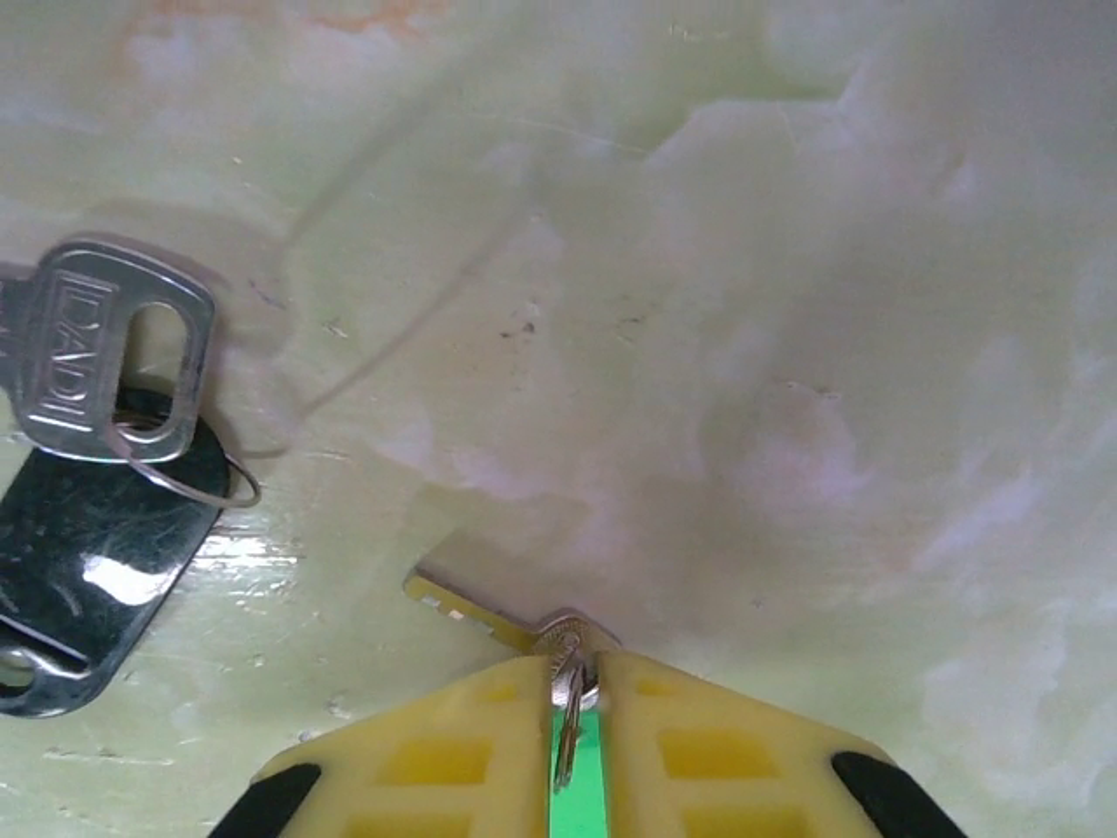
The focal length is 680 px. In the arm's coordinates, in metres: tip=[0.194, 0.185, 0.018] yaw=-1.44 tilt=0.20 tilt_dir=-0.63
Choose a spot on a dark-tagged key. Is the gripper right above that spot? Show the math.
Dark-tagged key: at (110, 358)
Where the gripper would land: (567, 648)
Error right in the image ≈ -0.052 m
Error up in the image ≈ 0.048 m
Image right, in the arm's axes = (cos(yaw), sin(yaw)) = (cos(-1.44), sin(-1.44)) = (0.130, -0.991)
Image up, in the arm's axes = (-sin(yaw), cos(yaw)) = (0.991, 0.130)
Move = error right * image right + error up * image up = -0.052 * (0.130, -0.991) + 0.048 * (0.991, 0.130) = (0.041, 0.058) m
New position = tip + move = (0.194, 0.185) + (0.041, 0.058) = (0.235, 0.243) m
Length of the move = sqrt(0.041^2 + 0.058^2) = 0.071 m
Lined up (within 0.02 m)? 0.071 >= 0.02, so no
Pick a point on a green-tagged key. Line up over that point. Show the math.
Green-tagged key: at (458, 599)
Where the gripper would land: (567, 648)
Error right in the image ≈ -0.016 m
Error up in the image ≈ 0.009 m
Image right, in the arm's axes = (cos(yaw), sin(yaw)) = (cos(-1.44), sin(-1.44)) = (0.130, -0.991)
Image up, in the arm's axes = (-sin(yaw), cos(yaw)) = (0.991, 0.130)
Move = error right * image right + error up * image up = -0.016 * (0.130, -0.991) + 0.009 * (0.991, 0.130) = (0.007, 0.017) m
New position = tip + move = (0.194, 0.185) + (0.007, 0.017) = (0.201, 0.202) m
Length of the move = sqrt(0.007^2 + 0.017^2) = 0.018 m
Lined up already (within 0.02 m)? 0.018 < 0.02, so yes
